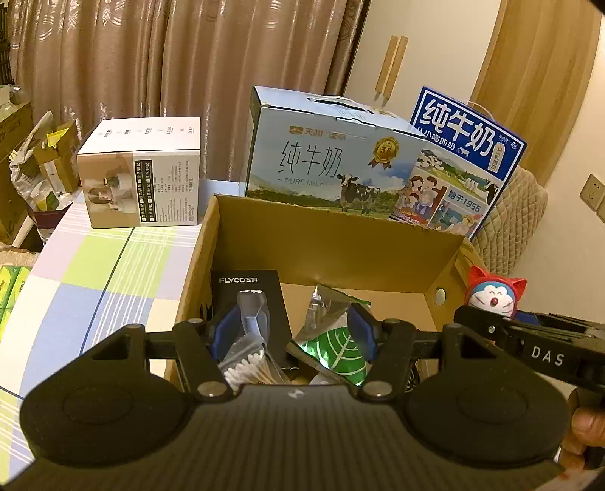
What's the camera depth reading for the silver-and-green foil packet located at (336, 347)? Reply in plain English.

That's 23.2 cm.

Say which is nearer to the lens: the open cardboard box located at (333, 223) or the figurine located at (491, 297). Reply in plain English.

The figurine is in front.

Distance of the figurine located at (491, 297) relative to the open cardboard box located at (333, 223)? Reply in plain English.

It's about 18.8 cm.

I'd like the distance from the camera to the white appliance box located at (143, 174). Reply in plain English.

It's roughly 33.6 cm from the lens.

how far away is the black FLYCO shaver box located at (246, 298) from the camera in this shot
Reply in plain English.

About 29.4 cm.

